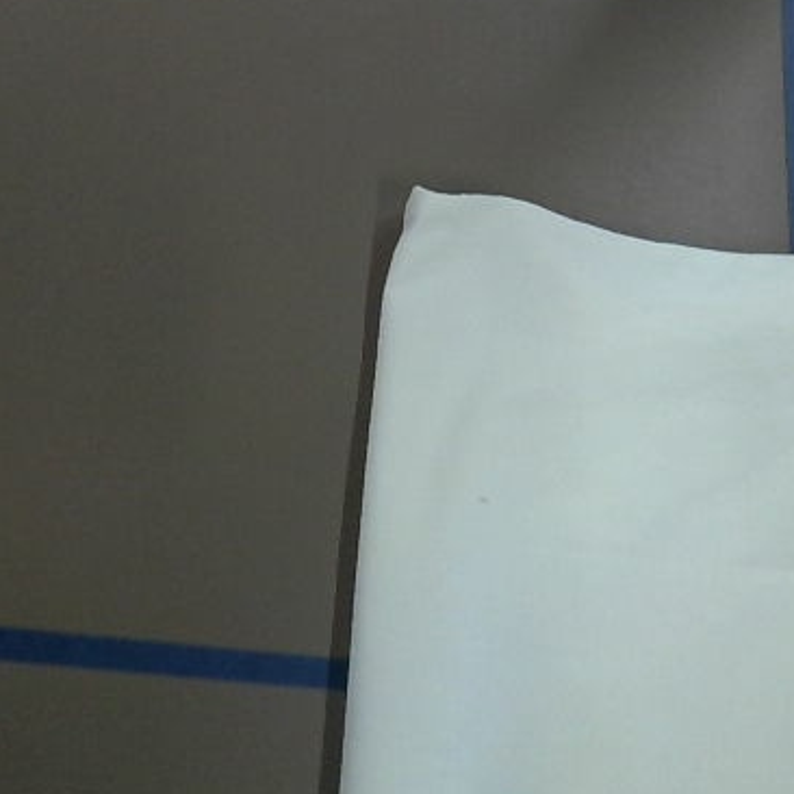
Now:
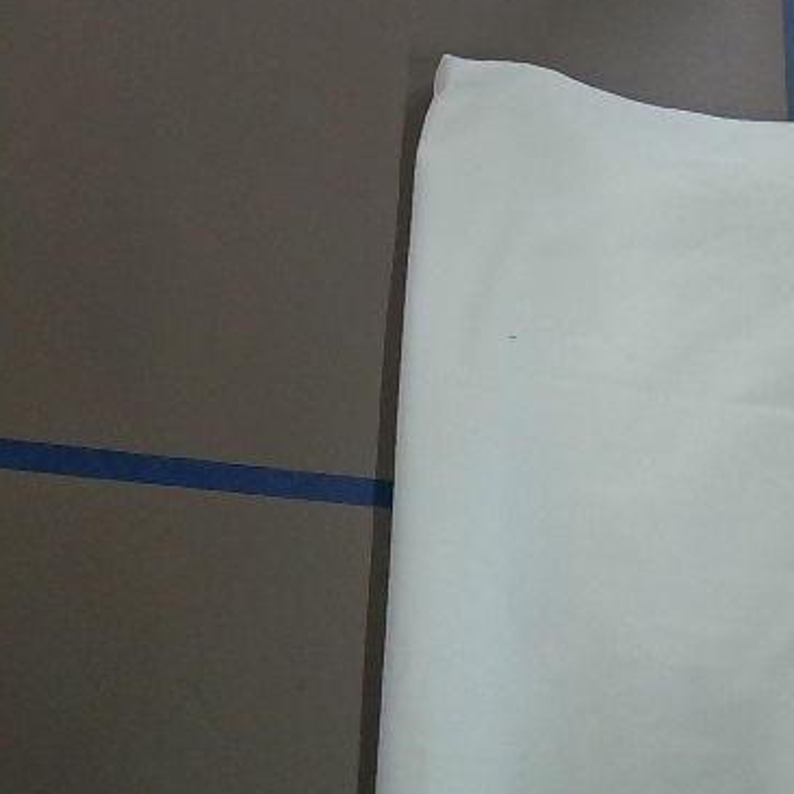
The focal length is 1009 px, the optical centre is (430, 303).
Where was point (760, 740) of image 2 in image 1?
out of view
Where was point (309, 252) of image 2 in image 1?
[263, 403]
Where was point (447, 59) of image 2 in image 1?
[418, 192]
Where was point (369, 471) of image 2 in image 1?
[323, 649]
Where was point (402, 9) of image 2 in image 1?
[374, 133]
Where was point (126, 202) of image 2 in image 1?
[66, 350]
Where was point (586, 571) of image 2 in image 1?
[562, 767]
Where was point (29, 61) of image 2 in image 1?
out of view
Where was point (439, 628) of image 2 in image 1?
out of view
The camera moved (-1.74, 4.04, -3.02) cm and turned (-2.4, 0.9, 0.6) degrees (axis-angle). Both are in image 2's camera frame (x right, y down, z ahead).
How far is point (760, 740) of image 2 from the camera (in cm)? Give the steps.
Match in image 1: out of view, so can't triangulate
Depth ≈ 36.5 cm
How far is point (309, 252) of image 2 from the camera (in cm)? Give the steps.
Match in image 1: (263, 403)
Lens distortion: small
Corrected for the turn = (263, 403) rotated by (2.4, -0.9, -0.6) degrees = (248, 363)
Disparity in y = 363 - 252 = 111 px
Pixels from centre = 363 - 303 = 60 px
Depth = (focal length × move down - pixels from centre × move ahead) / disparity = (1009 × 4.04 - 60 × (-3.02)) / 111 = (4076.36 - (-181.2)) / 111 = 4257.56 / 111 = 38.4 cm
